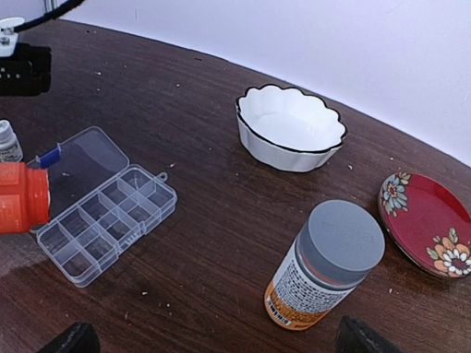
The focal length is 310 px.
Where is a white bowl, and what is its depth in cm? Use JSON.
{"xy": [288, 128], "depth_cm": 40.8}
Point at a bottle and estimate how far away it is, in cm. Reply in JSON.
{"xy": [338, 246], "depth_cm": 16.3}
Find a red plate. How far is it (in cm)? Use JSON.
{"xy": [430, 225], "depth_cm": 31.3}
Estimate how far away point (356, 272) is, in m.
0.154
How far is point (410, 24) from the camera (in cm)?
38.3
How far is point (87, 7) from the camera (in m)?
0.665
